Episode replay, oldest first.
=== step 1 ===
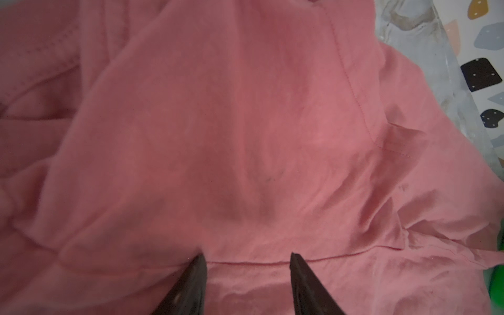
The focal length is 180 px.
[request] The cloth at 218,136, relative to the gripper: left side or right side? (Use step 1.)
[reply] left
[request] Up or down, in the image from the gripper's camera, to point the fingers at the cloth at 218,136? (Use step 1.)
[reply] up
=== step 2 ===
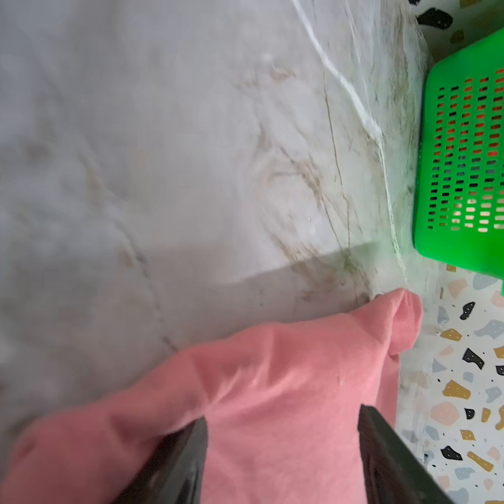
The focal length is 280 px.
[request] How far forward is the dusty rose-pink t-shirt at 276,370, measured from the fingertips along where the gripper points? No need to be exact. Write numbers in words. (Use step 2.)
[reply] twenty-two millimetres
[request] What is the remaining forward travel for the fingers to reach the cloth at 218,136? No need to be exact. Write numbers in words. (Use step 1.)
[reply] twenty-six millimetres
